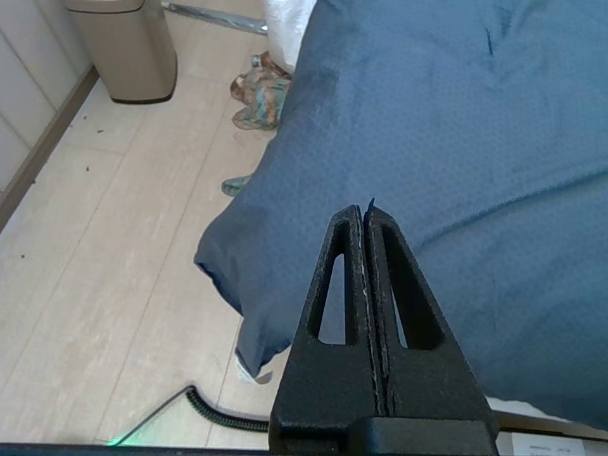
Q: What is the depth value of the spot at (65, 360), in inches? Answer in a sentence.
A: From the lens, the spot at (65, 360) is about 33.7 inches away.
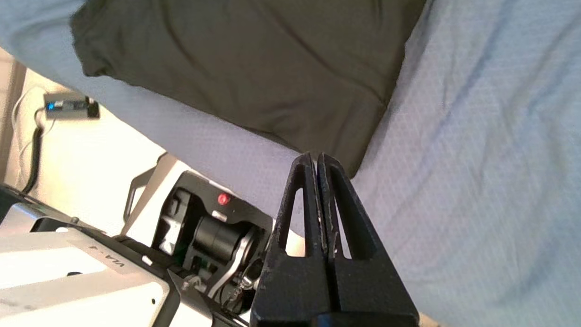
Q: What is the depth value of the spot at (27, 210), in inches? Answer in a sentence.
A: From the lens, the spot at (27, 210) is about 18.6 inches away.
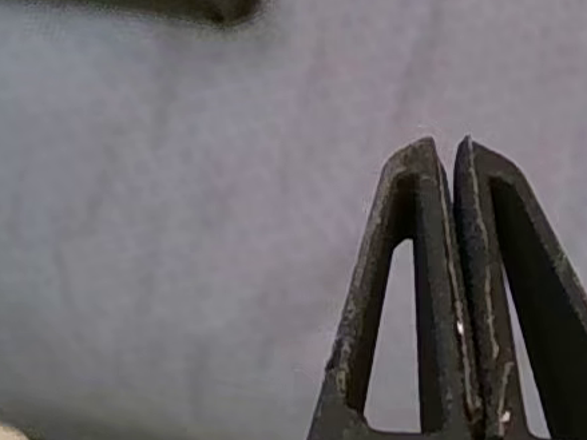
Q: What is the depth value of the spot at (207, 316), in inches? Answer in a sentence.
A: From the lens, the spot at (207, 316) is about 11.4 inches away.
